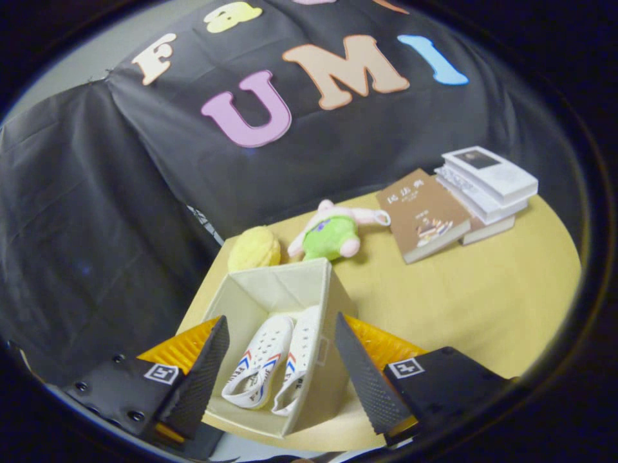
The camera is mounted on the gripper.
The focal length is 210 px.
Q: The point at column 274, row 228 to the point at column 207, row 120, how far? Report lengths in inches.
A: 22.4 in
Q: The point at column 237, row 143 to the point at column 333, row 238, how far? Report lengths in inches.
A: 23.4 in
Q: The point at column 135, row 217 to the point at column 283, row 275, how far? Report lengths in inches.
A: 29.4 in
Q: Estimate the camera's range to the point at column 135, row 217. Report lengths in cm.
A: 63.7 cm
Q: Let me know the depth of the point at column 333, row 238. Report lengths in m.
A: 0.425 m
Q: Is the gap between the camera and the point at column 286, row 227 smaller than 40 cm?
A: No
